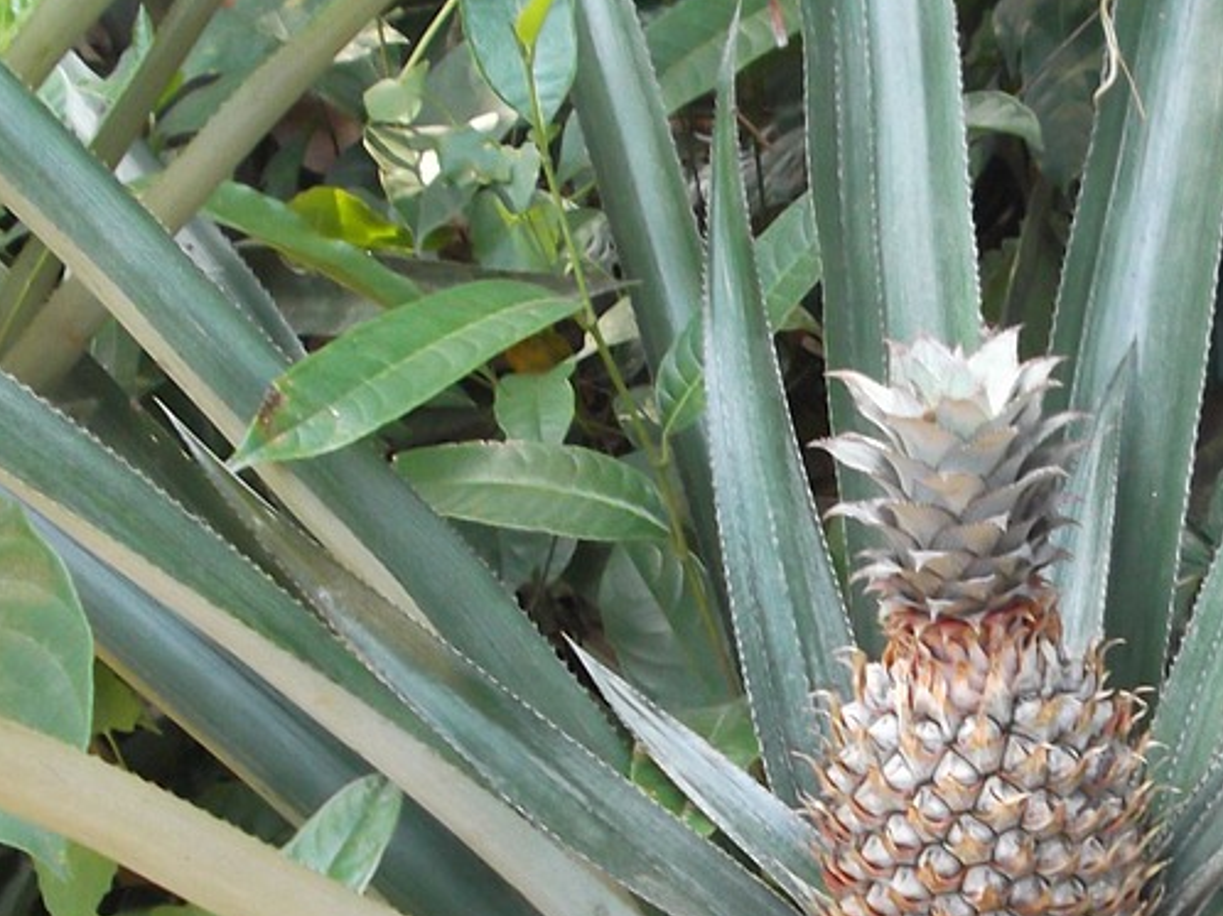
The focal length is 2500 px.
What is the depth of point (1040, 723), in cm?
71.1
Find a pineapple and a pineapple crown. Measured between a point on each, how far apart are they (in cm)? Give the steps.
Pineapple: at (973, 740), depth ≈ 70.4 cm
Pineapple crown: at (958, 480), depth ≈ 68.9 cm
Gap across the image ≈ 7.2 cm
Depth gap = 70.4 - 68.9 = 1.5 cm
Distance = √(gap across the image² + depth gap²) = √(7.2² + 1.5²) = 7.4 cm
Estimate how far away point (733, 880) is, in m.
0.74
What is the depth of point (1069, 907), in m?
0.71
